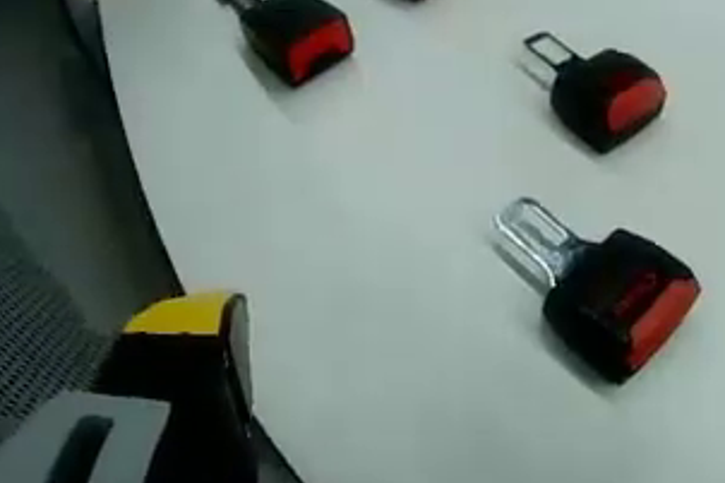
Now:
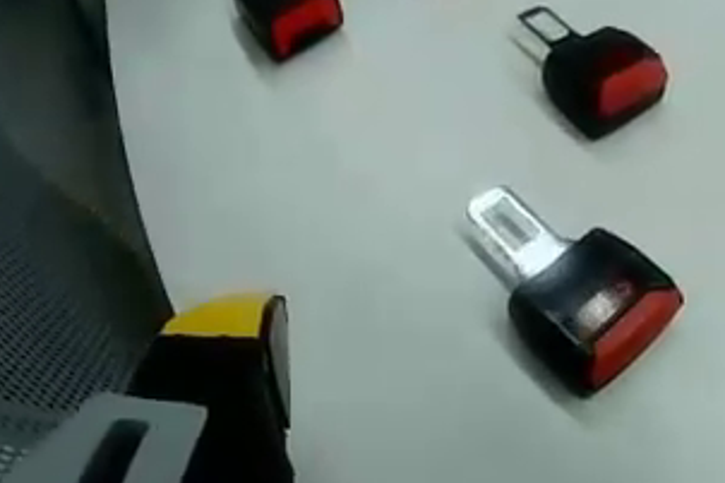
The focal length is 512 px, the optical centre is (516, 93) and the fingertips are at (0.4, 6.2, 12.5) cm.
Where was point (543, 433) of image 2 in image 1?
[578, 418]
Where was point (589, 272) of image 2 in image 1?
[619, 270]
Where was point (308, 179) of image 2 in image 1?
[330, 199]
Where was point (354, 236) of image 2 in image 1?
[380, 250]
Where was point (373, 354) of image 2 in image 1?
[408, 358]
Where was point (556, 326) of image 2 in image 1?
[595, 320]
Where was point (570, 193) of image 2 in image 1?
[584, 201]
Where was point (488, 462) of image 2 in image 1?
[529, 450]
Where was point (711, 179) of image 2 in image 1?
[713, 185]
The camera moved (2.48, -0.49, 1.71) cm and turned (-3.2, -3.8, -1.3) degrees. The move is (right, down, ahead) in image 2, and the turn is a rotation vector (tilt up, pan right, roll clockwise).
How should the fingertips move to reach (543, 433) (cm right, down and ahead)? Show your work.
In image 1: (578, 418)
Lens distortion: too large to triangulate
Depth by eye ~ 15.9 cm
Right of the camera ~ 1.0 cm
Down from the camera ~ 12.6 cm
From the fingertips = (right, down, depth) - fingertips = (1.0, 12.6, 15.9) - (0.4, 6.2, 12.5) = (0.6, 6.4, 3.4) cm
If I closed now, would that point be between the fingertips? no
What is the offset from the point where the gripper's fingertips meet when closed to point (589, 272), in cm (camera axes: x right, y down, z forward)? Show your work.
In image 1: (619, 270)
Lens distortion: small
With the camera's turn undone = (619, 270) rotated by (3.2, 3.8, 1.3) degrees = (649, 244)
Disparity in x = 649 - 589 = 60 px
Pixels from centre = 649 - 516 = 133 px
Depth = (focal length * move right - pixels from centre * move ahead) / disparity = (512 * 2.48 - 133 * 1.71) / 60 = (1269.76 - 227.43) / 60 = 1042.33 / 60 = 17.4 cm
Right of the camera ~ 2.6 cm
Down from the camera ~ 6.4 cm
From the fingertips = (right, down, depth) - fingertips = (2.6, 6.4, 17.4) - (0.4, 6.2, 12.5) = (2.2, 0.2, 4.9) cm
If I closed now, would that point be between the fingertips? no
